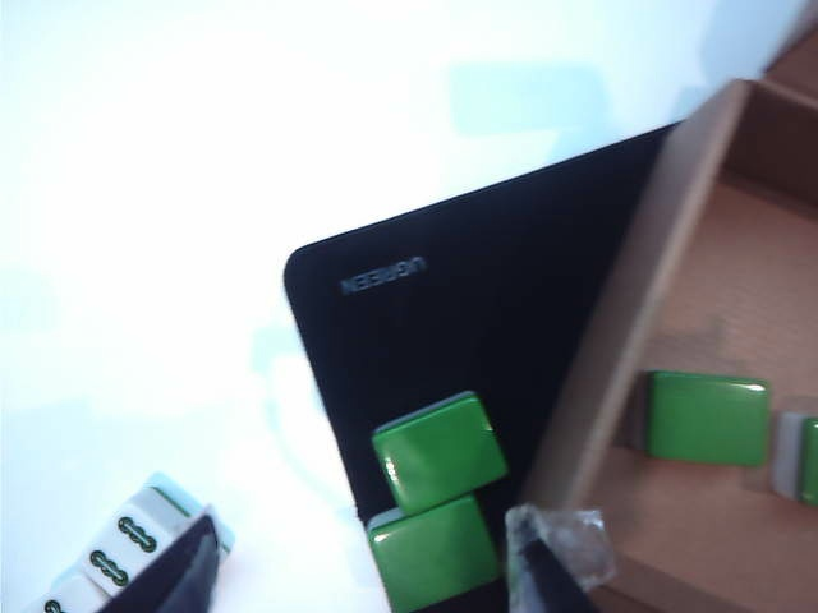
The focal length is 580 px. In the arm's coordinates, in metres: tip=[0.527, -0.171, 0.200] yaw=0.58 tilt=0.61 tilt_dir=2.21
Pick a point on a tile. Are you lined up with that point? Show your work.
Tile: pixel (439, 452)
Spot straight below the gripper: (406, 442)
Error right in the image ≈ 0.012 m
Error up in the image ≈ -0.003 m
Image right, in the arm's axes = (cos(yaw), sin(yaw)) = (cos(0.58), sin(0.58)) = (0.836, 0.548)
Image up, in the arm's axes = (-sin(yaw), cos(yaw)) = (-0.548, 0.836)
Move = error right × image right + error up × image up = 0.012 × (0.836, 0.548) + (-0.003) × (-0.548, 0.836) = (0.012, 0.004) m
Goal = tip + move = (0.527, -0.171) + (0.012, 0.004) = (0.539, -0.167) m
Length of the move = √(0.012² + 0.004²) = 0.013 m
Lined up (within 0.02 m)? 0.013 < 0.02, so yes
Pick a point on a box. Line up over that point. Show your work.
Box: pixel (711, 290)
Spot straight below the gripper: (406, 442)
Error right in the image ≈ 0.123 m
Error up in the image ≈ 0.063 m
Image right, in the arm's axes = (cos(yaw), sin(yaw)) = (cos(0.58), sin(0.58)) = (0.836, 0.548)
Image up, in the arm's axes = (-sin(yaw), cos(yaw)) = (-0.548, 0.836)
Move = error right × image right + error up × image up = 0.123 × (0.836, 0.548) + 0.063 × (-0.548, 0.836) = (0.068, 0.120) m
Goal = tip + move = (0.527, -0.171) + (0.068, 0.120) = (0.595, -0.051) m
Length of the move = √(0.068² + 0.120²) = 0.138 m
Lined up before moving (within 0.02 m)? 0.138 ≥ 0.02, so no
